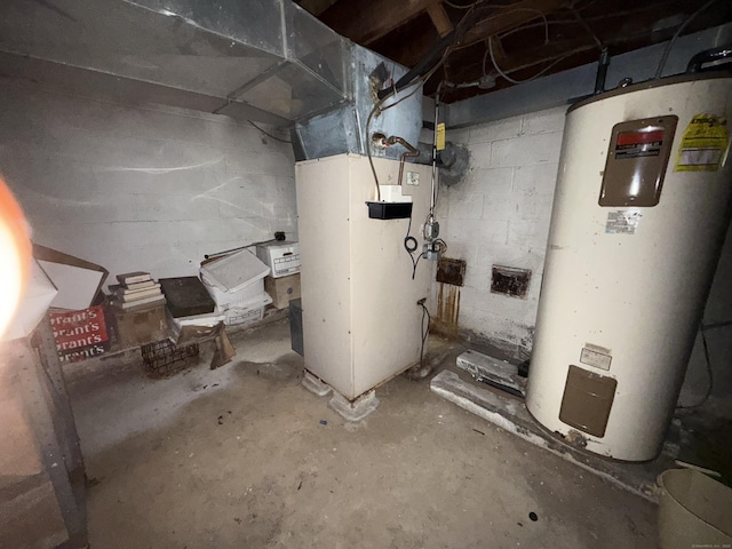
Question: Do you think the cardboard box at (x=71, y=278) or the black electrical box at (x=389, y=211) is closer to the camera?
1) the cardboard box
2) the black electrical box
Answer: 2

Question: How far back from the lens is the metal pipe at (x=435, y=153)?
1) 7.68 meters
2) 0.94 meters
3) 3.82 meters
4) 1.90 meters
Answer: 4

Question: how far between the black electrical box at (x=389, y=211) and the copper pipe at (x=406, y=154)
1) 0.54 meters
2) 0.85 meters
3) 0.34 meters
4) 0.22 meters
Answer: 3

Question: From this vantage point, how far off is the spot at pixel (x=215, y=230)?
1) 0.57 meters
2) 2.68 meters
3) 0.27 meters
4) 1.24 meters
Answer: 2

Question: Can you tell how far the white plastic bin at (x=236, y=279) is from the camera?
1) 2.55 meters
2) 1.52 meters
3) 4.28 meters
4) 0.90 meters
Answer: 1

